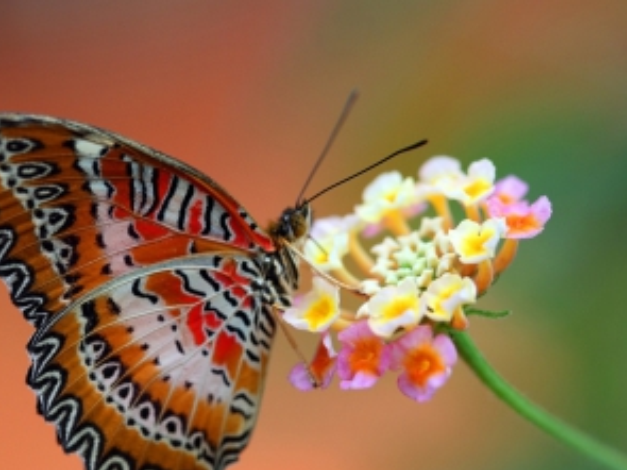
Prompt: How far does the orange flower floret at [421, 362] lie from the point of view of this shot? A rough figure will do. Tell me briefly.
Response: About 5 in.

Prompt: How far does the flower cluster lie from the point of view of this shot? A rough figure will do. Tell me briefly.
Response: About 5 in.

Prompt: How far does the spot at pixel [66, 152] lie from the point of view of this shot? A rough figure will do. Tell me briefly.
Response: About 5 in.

Prompt: How far does the spot at pixel [479, 252] lie from the point of view of this shot? A rough figure will do. Tell me briefly.
Response: About 5 in.

Prompt: How far does the spot at pixel [281, 273] lie from the point of view of this shot? A rough figure will do. Tell me briefly.
Response: About 6 in.

Prompt: How far does the spot at pixel [226, 296] lie from the point of view of this shot? A rough figure will do. Tell me briefly.
Response: About 6 in.

